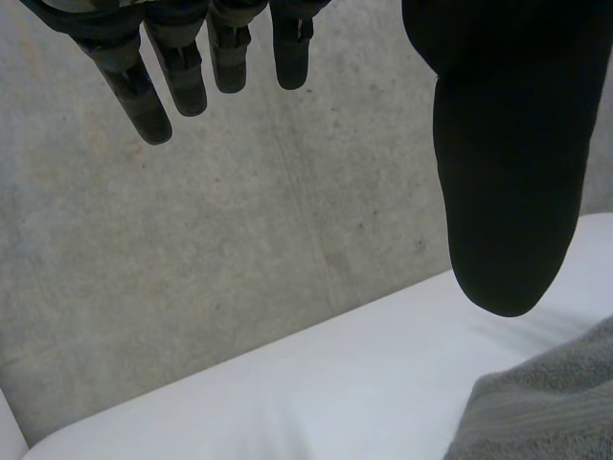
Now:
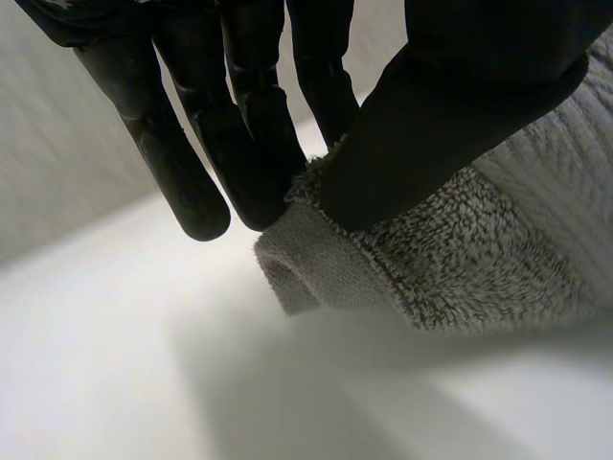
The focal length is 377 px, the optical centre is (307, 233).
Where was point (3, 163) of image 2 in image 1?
[237, 295]
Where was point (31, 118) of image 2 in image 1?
[261, 264]
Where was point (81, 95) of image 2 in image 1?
[295, 248]
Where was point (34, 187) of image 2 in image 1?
[251, 314]
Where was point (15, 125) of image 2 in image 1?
[250, 269]
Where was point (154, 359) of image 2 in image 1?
out of view
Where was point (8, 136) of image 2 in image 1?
[244, 276]
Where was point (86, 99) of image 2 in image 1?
[298, 251]
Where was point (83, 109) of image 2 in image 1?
[295, 258]
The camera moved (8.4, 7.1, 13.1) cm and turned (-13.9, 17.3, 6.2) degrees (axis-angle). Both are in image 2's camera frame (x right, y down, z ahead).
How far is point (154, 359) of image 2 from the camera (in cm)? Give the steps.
In image 1: out of view, so can't triangulate
Estimated depth ≈ 30.1 cm
